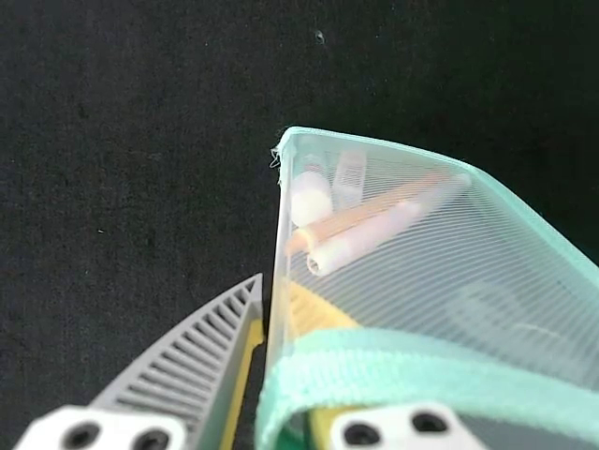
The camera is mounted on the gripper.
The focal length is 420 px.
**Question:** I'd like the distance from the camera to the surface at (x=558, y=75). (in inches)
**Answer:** 8.6 in.

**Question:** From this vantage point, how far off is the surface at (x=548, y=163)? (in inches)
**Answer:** 9.1 in.

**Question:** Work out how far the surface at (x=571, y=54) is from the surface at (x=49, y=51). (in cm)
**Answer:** 26.6 cm.

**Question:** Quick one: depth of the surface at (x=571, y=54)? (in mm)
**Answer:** 217 mm.

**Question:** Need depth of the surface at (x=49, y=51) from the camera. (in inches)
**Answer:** 8.5 in.

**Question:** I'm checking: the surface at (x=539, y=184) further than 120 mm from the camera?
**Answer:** Yep.

